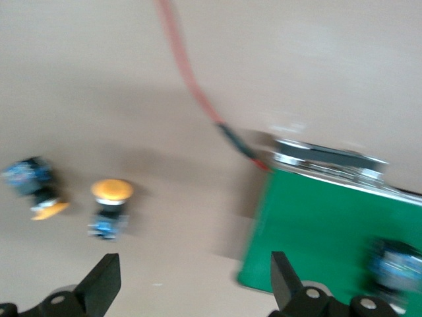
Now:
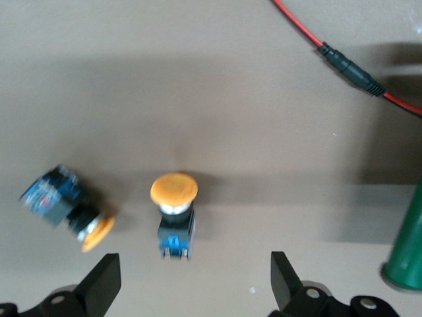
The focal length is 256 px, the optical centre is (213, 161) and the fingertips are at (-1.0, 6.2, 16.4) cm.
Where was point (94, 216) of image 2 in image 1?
[53, 197]
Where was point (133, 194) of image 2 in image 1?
[86, 188]
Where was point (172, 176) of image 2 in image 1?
[115, 181]
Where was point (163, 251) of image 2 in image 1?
[97, 232]
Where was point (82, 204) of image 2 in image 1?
[48, 187]
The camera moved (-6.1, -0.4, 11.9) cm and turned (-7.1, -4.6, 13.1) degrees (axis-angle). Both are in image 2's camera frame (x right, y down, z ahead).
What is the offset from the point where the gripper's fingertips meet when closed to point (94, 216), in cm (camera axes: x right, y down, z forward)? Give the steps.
Same point in image 1: (53, 197)
Lens distortion: small
Corrected for the turn = (53, 197) rotated by (7.1, 4.6, -13.1) degrees = (90, 195)
Parallax in y = 195 - 216 = -21 px
Pixels from centre = 195 - 161 = 34 px
Depth = (focal length * move down - pixels from centre * move ahead) / parallax = (256 * (-0.4) - 34 * 11.9) / (-21) = (-102.4 - 404.6) / (-21) = -507 / (-21) = 24.1 cm
Right of the camera = (x - centre x) * depth / focal length = (94 - 213) * 24.1 / 256 = -11.2 cm
Down from the camera = (y - centre y) * depth / focal length = (216 - 161) * 24.1 / 256 = 5.2 cm
From the fingertips = (right, down, depth) - fingertips = (-11.2, 5.2, 24.1) - (-1.0, 6.2, 16.4) = (-10.2, -1.0, 7.7) cm
Between the fingers? no
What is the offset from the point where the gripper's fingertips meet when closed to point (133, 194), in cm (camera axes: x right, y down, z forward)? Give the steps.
Same point in image 1: (86, 188)
Lens distortion: small
Corrected for the turn = (86, 188) rotated by (7.1, 4.6, -13.1) degrees = (117, 181)
Parallax in x = 117 - 133 = -16 px
Pixels from centre = 117 - 213 = -96 px
Depth = (focal length * move right - pixels from centre * move ahead) / parallax = (256 * (-6.1) - (-96) * 11.9) / (-16) = (-1561.6 - (-1142.4)) / (-16) = -419.2 / (-16) = 26.2 cm
Right of the camera = (x - centre x) * depth / focal length = (133 - 213) * 26.2 / 256 = -8.2 cm
Down from the camera = (y - centre y) * depth / focal length = (194 - 161) * 26.2 / 256 = 3.4 cm
From the fingertips = (right, down, depth) - fingertips = (-8.2, 3.4, 26.2) - (-1.0, 6.2, 16.4) = (-7.2, -2.8, 9.8) cm
Between the fingers? no
